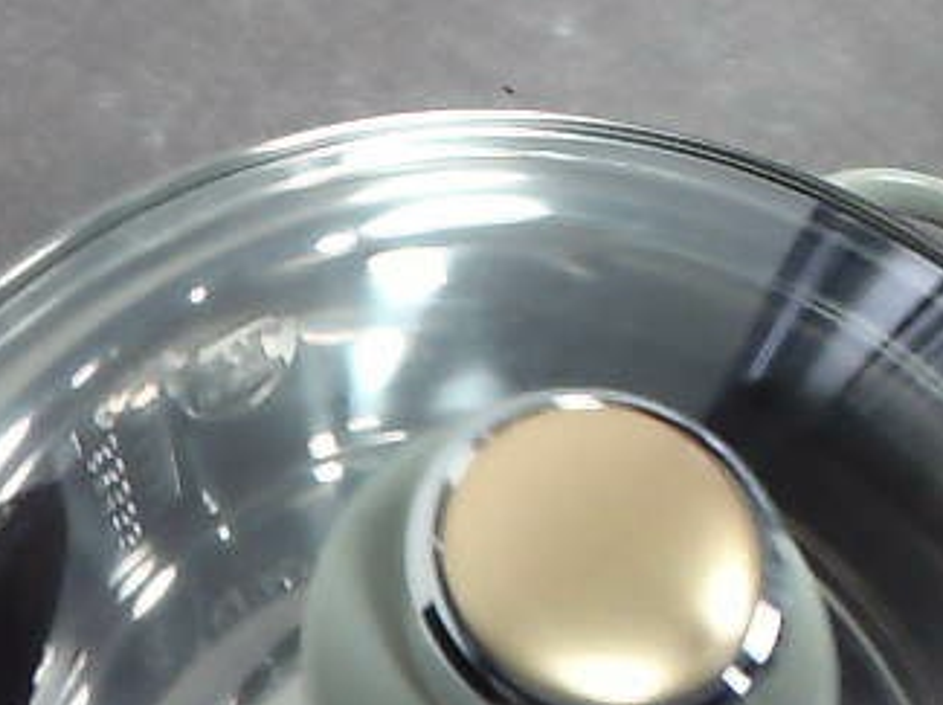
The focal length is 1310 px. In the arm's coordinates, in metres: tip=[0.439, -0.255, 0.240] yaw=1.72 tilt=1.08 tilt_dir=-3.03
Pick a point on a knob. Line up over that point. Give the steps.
Knob: at (570, 660)
Spot straight below the gripper: (499, 642)
Error right in the picture ≈ 0.008 m
Error up in the picture ≈ -0.001 m
Picture right, in the arm's axes = (cos(yaw), sin(yaw)) = (cos(1.72), sin(1.72)) = (-0.149, 0.989)
Picture up, in the arm's axes = (-sin(yaw), cos(yaw)) = (-0.989, -0.149)
Move = error right · picture right + error up · picture up = 0.008 · (-0.149, 0.989) + (-0.001) · (-0.989, -0.149) = (0.000, 0.008) m
New position = tip + move = (0.439, -0.255) + (0.000, 0.008) = (0.439, -0.247) m
Distance to move = √(0.000² + 0.008²) = 0.008 m
Lined up before the move (within 0.02 m)? 0.008 < 0.02, so yes
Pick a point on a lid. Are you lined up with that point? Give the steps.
Lid: at (294, 343)
Spot straight below the gripper: (499, 642)
Error right in the picture ≈ -0.038 m
Error up in the picture ≈ 0.095 m
Picture right, in the arm's axes = (cos(yaw), sin(yaw)) = (cos(1.72), sin(1.72)) = (-0.149, 0.989)
Picture up, in the arm's axes = (-sin(yaw), cos(yaw)) = (-0.989, -0.149)
Move = error right · picture right + error up · picture up = -0.038 · (-0.149, 0.989) + 0.095 · (-0.989, -0.149) = (-0.088, -0.052) m
New position = tip + move = (0.439, -0.255) + (-0.088, -0.052) = (0.351, -0.307) m
Distance to move = √((-0.088)² + (-0.052)²) = 0.102 m
Lined up (within 0.02 m)? 0.102 ≥ 0.02, so no
